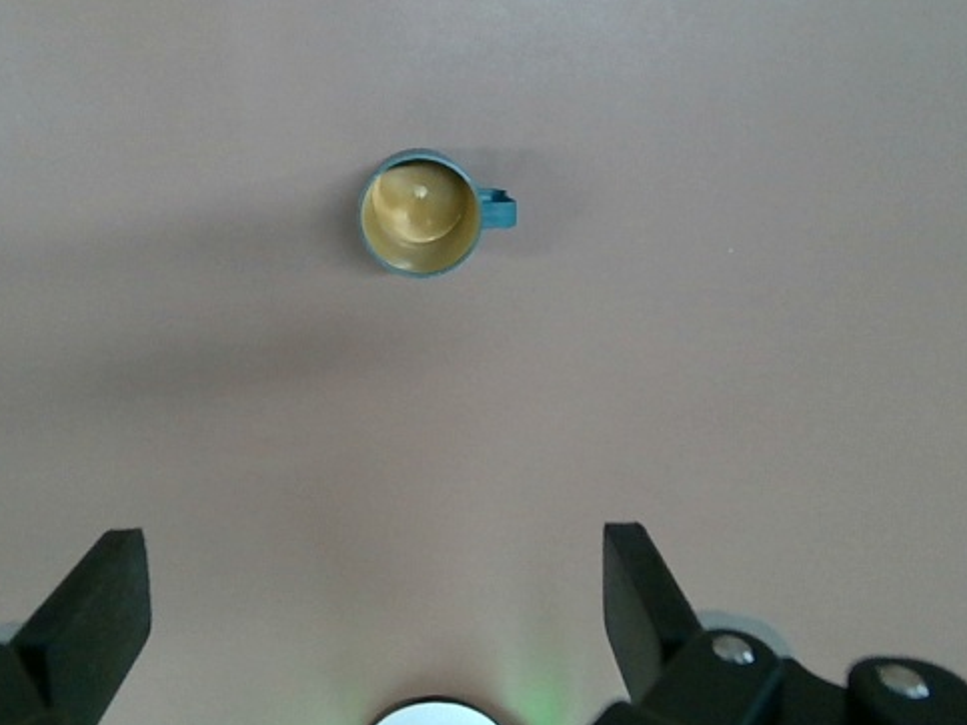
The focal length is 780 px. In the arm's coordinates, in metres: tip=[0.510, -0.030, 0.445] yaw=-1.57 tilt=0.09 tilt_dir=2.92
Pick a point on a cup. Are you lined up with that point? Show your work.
Cup: pixel (425, 213)
Spot straight below the gripper: (418, 218)
Error right in the picture ~ 0.006 m
Error up in the picture ~ 0.004 m
Picture right, in the arm's axes = (cos(yaw), sin(yaw)) = (cos(-1.57), sin(-1.57)) = (0.001, -1.000)
Picture up, in the arm's axes = (-sin(yaw), cos(yaw)) = (1.000, 0.001)
Move = error right * picture right + error up * picture up = 0.006 * (0.001, -1.000) + 0.004 * (1.000, 0.001) = (0.004, -0.006) m
Target = tip + move = (0.510, -0.030) + (0.004, -0.006) = (0.514, -0.036) m
Length of the move = sqrt(0.004**2 + (-0.006)**2) = 0.007 m
Lined up (within 0.02 m)? 0.007 < 0.02, so yes
